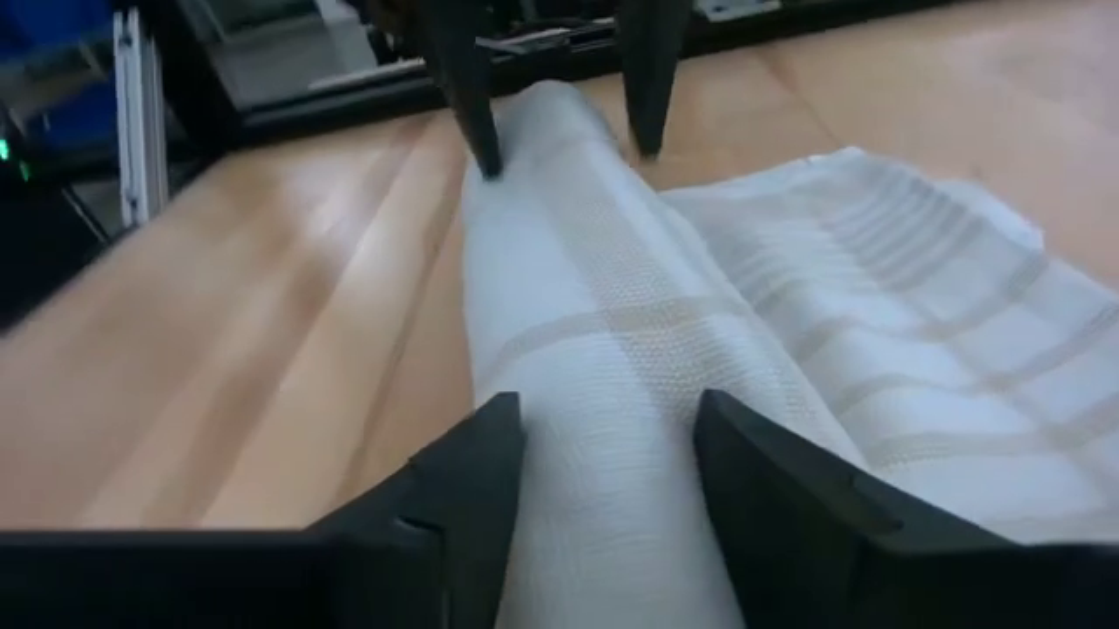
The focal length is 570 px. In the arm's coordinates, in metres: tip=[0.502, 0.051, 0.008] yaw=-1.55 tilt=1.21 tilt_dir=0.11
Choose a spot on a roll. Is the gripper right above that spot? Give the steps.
Roll: pixel (604, 456)
Going straight down, the gripper lands at: (617, 413)
Error right in the picture ≈ -0.002 m
Error up in the picture ≈ -0.015 m
Picture right, in the arm's axes = (cos(yaw), sin(yaw)) = (cos(-1.55), sin(-1.55)) = (0.021, -1.000)
Picture up, in the arm's axes = (-sin(yaw), cos(yaw)) = (1.000, 0.021)
Move = error right × picture right + error up × picture up = -0.002 × (0.021, -1.000) + (-0.015) × (1.000, 0.021) = (-0.015, 0.002) m
Goal = tip + move = (0.502, 0.051) + (-0.015, 0.002) = (0.487, 0.053) m
Distance to move = √((-0.015)² + 0.002²) = 0.015 m
Lined up (within 0.02 m)? 0.015 < 0.02, so yes
